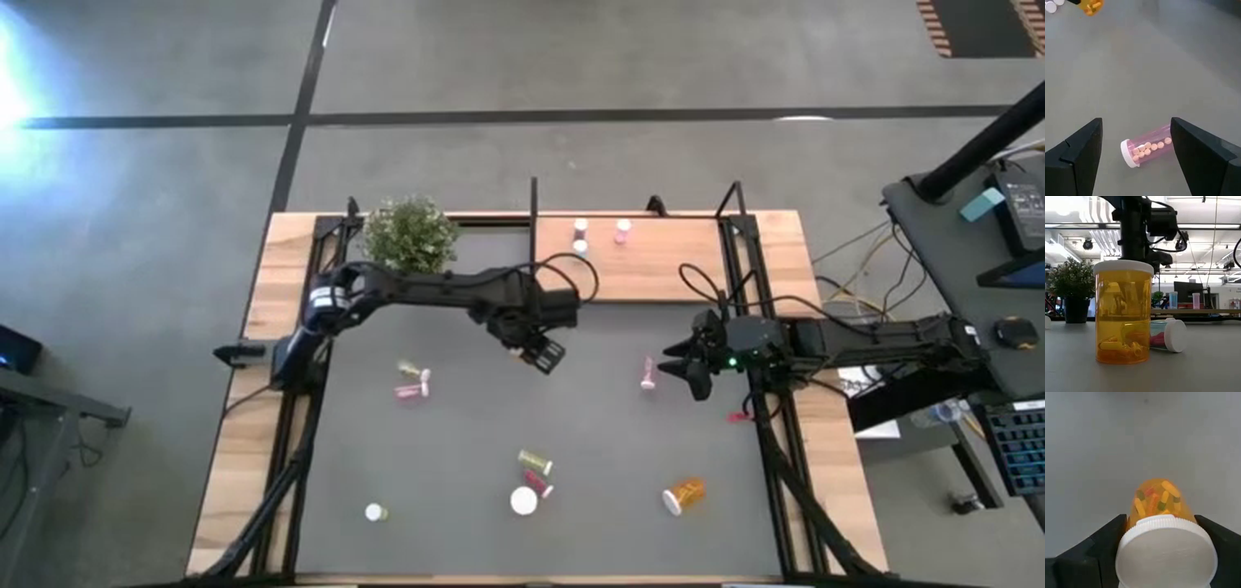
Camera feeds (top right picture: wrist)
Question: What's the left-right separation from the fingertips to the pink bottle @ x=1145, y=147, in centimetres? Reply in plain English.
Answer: The lateral offset of the pink bottle @ x=1145, y=147 from the gripper fingertips is 0.9 cm to the right.

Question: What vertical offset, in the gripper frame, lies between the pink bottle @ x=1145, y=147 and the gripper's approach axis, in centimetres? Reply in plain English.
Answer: The up/down move of the end effector in its own frame that lines it up with the pink bottle @ x=1145, y=147 is 4.9 cm down.

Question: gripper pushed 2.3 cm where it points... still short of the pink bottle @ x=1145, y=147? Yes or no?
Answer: yes

